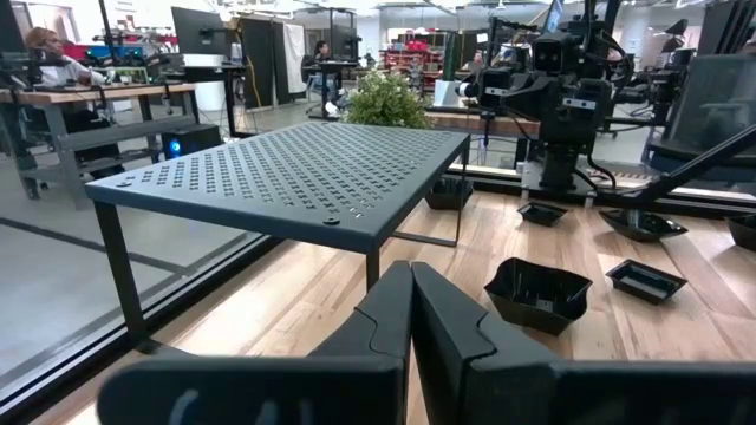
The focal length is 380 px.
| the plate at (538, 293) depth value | 41 centimetres |
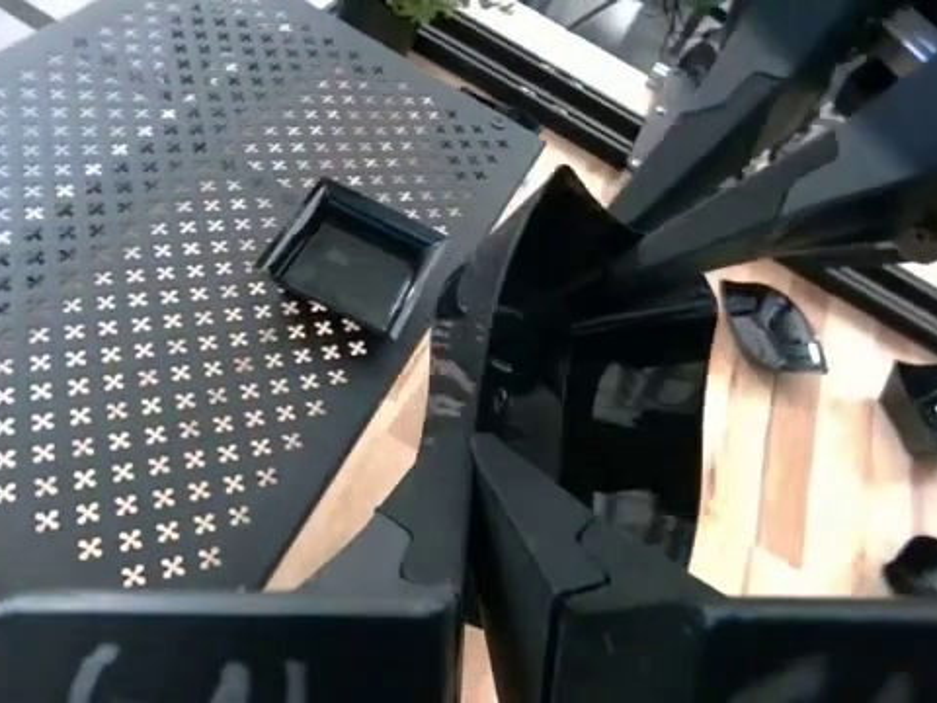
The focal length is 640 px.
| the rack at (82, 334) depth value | 22 centimetres |
